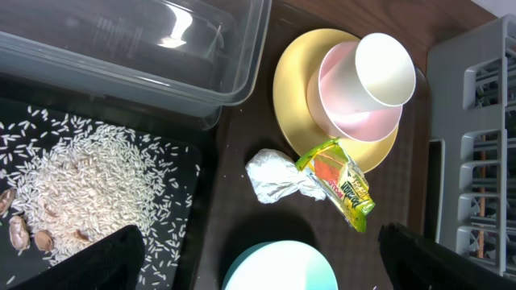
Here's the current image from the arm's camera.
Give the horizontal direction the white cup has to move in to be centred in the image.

Left.

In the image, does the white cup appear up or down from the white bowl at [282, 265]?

Up.

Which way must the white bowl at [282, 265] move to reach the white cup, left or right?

Right.

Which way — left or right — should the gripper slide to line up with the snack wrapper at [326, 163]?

Right.

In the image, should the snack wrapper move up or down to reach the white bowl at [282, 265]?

Down.

